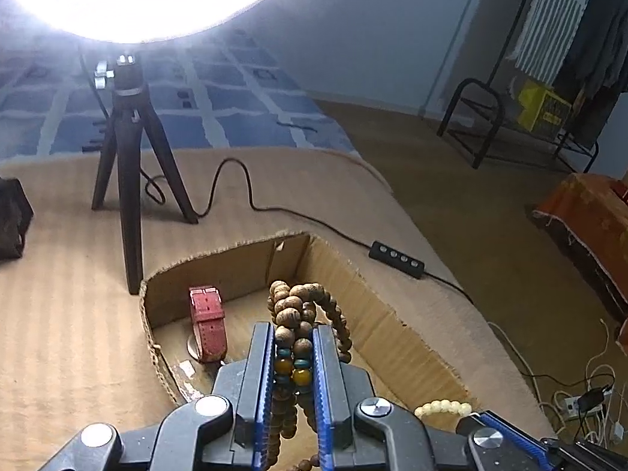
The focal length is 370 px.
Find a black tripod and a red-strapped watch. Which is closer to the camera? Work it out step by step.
Black tripod: at (134, 116), depth ≈ 27.1 cm
Red-strapped watch: at (207, 313), depth ≈ 24.5 cm
Depths: 24.5 < 27.1
Answer: red-strapped watch
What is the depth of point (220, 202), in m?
0.44
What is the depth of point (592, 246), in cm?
114.9
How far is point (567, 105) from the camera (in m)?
1.66
